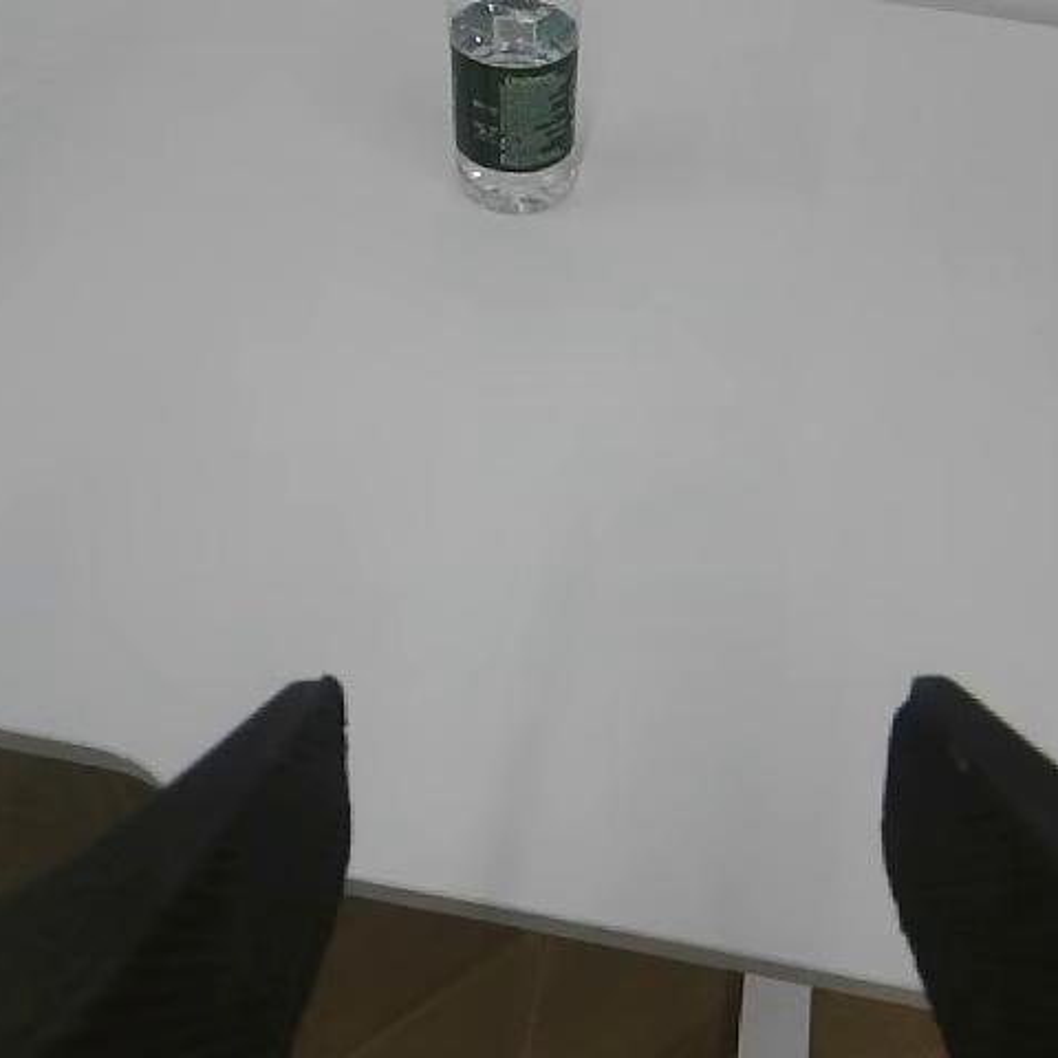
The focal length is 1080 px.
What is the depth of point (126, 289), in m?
0.480
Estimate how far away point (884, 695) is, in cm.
38.1
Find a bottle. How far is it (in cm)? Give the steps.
Location: (514, 45)
Endpoints: (455, 106), (574, 106)
Span in the image = 574 − 455 = 119 px
True span ≈ 5.5 cm
Depth = focal length × true span ÷ span in the image = 1080 × 5.5 ÷ 119 = 49.9 cm
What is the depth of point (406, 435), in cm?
44.2
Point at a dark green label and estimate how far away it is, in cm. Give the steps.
Location: (514, 111)
Endpoints: (454, 109), (573, 111)
Span in the image = √((573 − 454)² + (111 − 109)²) = 119 px
True span ≈ 5.5 cm
Depth = focal length × true span ÷ span in the image = 1080 × 5.5 ÷ 119 = 49.9 cm
